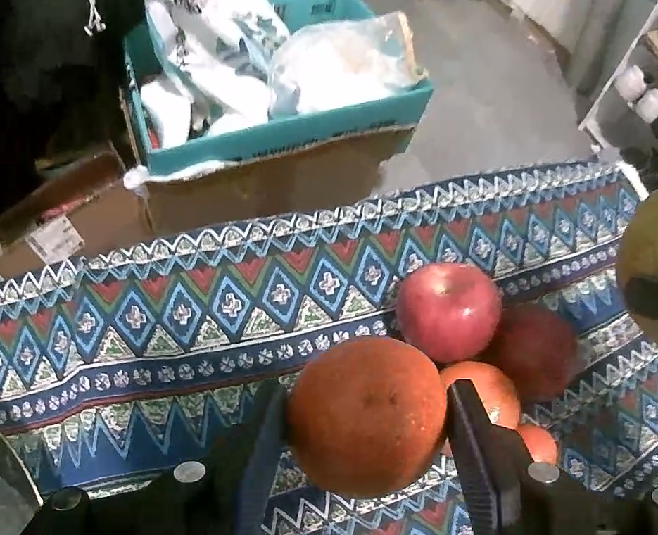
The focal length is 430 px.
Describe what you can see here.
A gripper is around an orange fruit above a blue patterned cloth, with more fruit beside it and a teal box holding plastic bags behind.
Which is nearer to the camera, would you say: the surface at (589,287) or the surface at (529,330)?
surface at (529,330)
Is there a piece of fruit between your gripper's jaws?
Yes, a round orange fruit is between the jaws.
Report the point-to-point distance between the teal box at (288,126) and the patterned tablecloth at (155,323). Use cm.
25.7
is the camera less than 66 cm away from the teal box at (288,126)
Yep.
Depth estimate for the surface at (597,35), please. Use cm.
107.8
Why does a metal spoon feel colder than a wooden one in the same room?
Metal conducts heat away from your hand faster than wood does.
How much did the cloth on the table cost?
I can't tell its price from a photo.
